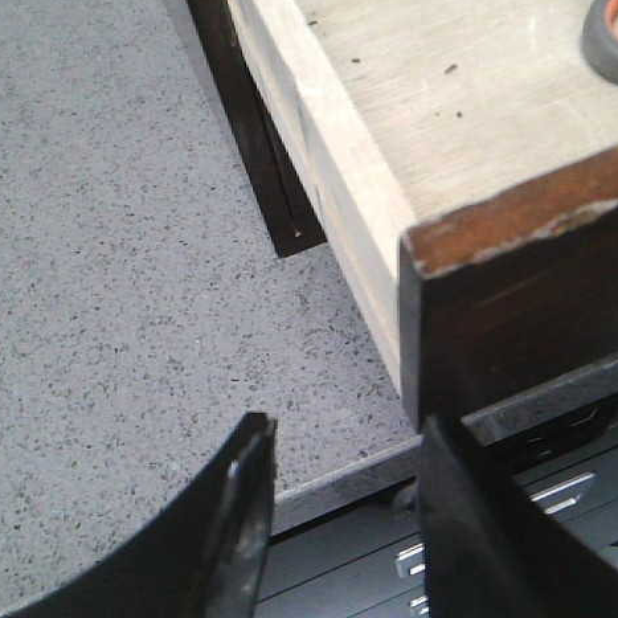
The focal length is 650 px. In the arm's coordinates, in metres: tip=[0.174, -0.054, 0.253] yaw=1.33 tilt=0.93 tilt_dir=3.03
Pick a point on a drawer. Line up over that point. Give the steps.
Drawer: pixel (519, 208)
Spot straight below the gripper: (397, 579)
Gap right in the image ≈ 0.030 m
Gap up in the image ≈ 0.024 m
Image right, in the arm's axes = (cos(yaw), sin(yaw)) = (cos(1.33), sin(1.33)) = (0.238, 0.971)
Image up, in the arm's axes = (-sin(yaw), cos(yaw)) = (-0.971, 0.238)
Move = gap right * image right + gap up * image up = 0.030 * (0.238, 0.971) + 0.024 * (-0.971, 0.238) = (-0.016, 0.035) m
New position = tip + move = (0.174, -0.054) + (-0.016, 0.035) = (0.158, -0.019) m
Distance to move = sqrt((-0.016)^2 + 0.035^2) = 0.038 m
Already lined up (within 0.02 m)? 0.038 >= 0.02, so no
